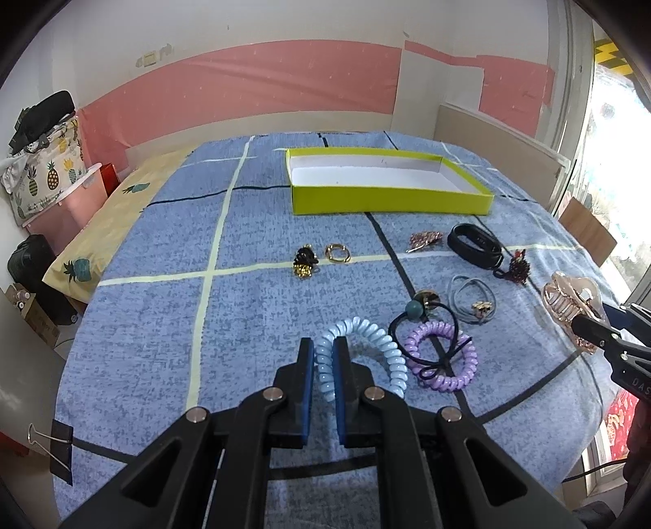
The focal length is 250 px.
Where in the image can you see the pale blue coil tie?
[366,350]

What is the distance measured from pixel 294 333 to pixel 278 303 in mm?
29

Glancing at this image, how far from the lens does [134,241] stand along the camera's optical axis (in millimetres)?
228

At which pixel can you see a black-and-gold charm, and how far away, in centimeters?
(305, 263), 19.9 centimeters

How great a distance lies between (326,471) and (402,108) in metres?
1.666

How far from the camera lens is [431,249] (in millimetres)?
231

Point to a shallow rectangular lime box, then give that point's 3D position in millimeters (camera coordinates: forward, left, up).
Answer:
(387, 197), at (259, -72, 90)

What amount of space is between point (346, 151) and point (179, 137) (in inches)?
54.61

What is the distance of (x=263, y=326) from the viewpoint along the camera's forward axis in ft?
0.540

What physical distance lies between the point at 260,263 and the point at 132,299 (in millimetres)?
123

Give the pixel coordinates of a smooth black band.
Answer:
[472,240]

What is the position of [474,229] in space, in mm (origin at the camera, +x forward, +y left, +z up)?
(242, -173, 57)

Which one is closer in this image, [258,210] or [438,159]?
[258,210]

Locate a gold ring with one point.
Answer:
(338,252)

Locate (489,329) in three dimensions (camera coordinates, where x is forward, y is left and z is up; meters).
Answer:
(0.164, -0.133, -0.040)

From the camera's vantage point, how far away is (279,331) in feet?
0.534

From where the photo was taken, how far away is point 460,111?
3.313ft

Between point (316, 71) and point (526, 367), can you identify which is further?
point (316, 71)

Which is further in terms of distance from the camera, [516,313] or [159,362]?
[516,313]

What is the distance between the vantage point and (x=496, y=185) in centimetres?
40.9

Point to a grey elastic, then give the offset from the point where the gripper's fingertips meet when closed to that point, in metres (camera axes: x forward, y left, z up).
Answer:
(468, 297), offset (0.057, -0.125, 0.019)

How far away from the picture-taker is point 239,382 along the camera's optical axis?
13.4cm

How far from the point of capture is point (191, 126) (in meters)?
1.136
